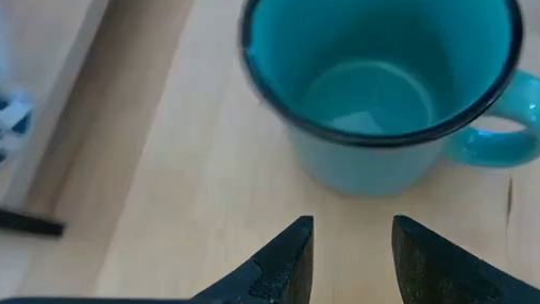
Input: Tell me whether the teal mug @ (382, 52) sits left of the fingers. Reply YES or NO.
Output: NO.
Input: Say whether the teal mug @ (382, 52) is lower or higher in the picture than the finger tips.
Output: Higher.
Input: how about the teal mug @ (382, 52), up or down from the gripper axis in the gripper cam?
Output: Up.
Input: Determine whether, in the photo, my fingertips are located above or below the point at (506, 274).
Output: Above.
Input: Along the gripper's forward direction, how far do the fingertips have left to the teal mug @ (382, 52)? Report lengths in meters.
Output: ~0.117m.
